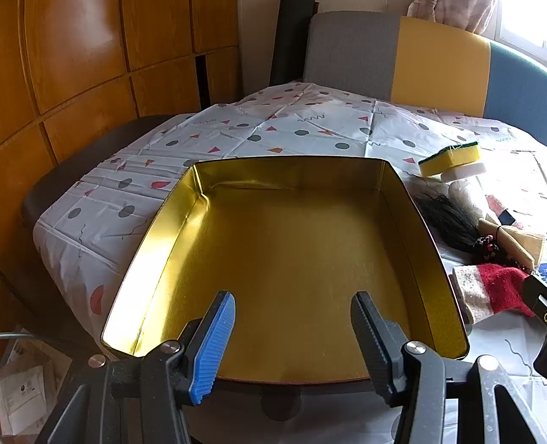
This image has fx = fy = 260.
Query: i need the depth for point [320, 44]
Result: 34.9 in
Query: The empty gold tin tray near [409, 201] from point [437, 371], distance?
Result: 9.1 in
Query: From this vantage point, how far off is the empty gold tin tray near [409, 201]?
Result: 10.0 in
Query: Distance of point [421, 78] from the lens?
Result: 29.5 in
